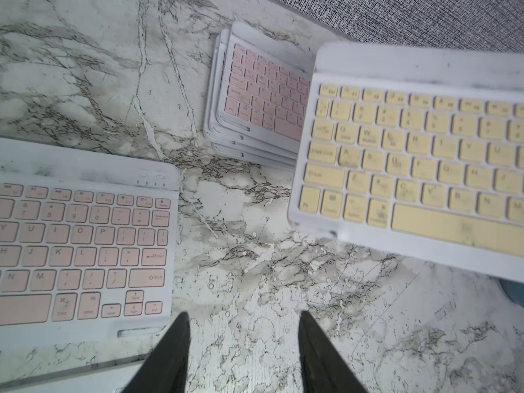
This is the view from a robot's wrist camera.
Looking at the image, how far left or right of the fingertips is the pink keypad at pixel [36, 238]?
Answer:
Approximately 161 millimeters to the left.
Estimate the distance from the camera to the pink keypad at pixel [36, 238].
Answer:
About 181 millimeters.
